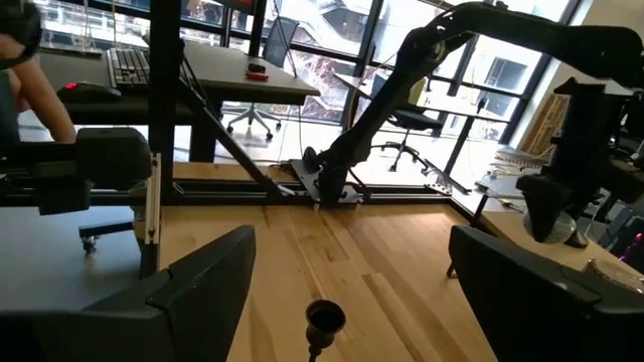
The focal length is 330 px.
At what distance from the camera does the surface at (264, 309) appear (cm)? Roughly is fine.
Around 46cm

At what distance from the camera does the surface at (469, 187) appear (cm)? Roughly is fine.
Around 351cm

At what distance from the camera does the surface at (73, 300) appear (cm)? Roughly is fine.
Around 129cm

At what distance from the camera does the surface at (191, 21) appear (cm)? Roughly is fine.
Around 310cm

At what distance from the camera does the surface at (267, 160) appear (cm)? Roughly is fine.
Around 293cm

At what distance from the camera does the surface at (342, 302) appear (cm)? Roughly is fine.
Around 50cm

